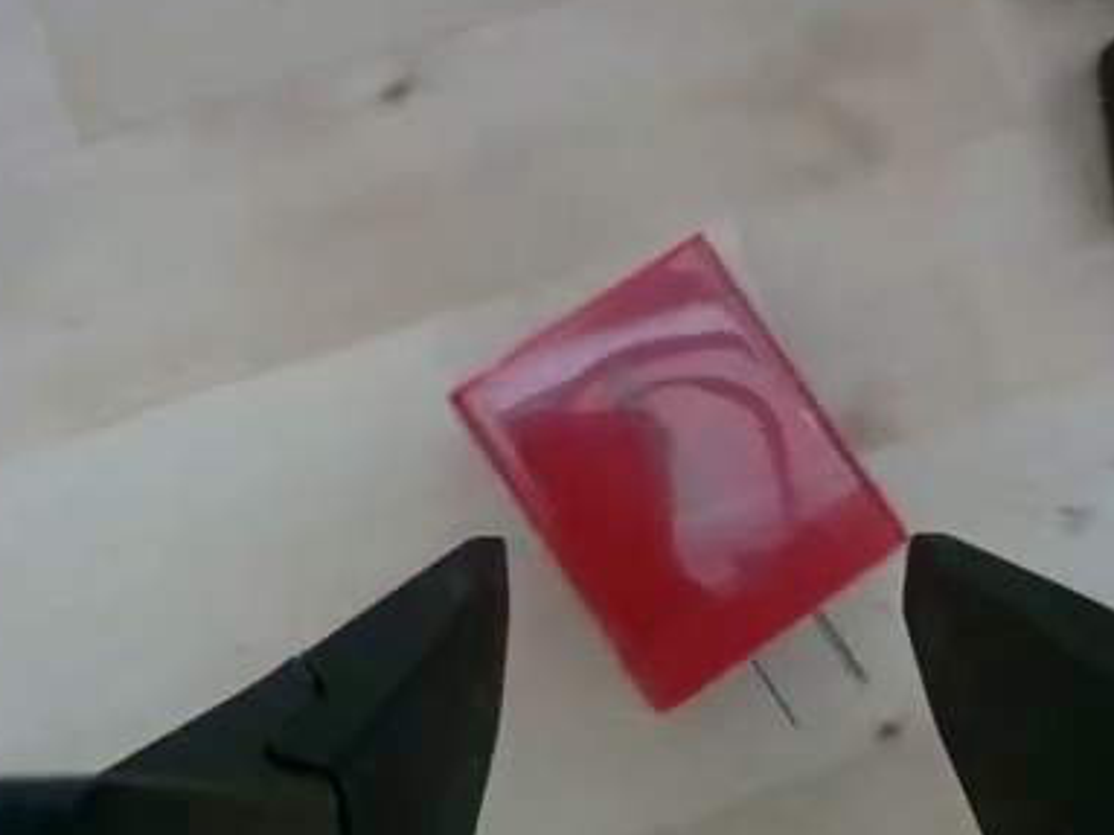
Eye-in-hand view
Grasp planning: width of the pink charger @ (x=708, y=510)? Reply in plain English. Measured across, the pink charger @ (x=708, y=510) comes to 1.7 inches.
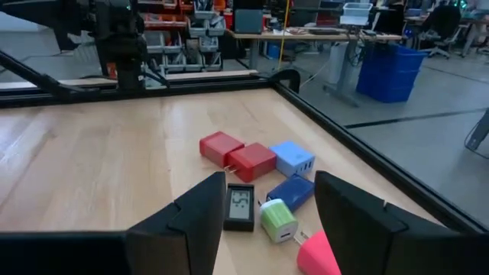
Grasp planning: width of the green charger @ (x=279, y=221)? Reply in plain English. Measured across, the green charger @ (x=279, y=221) comes to 1.3 inches.
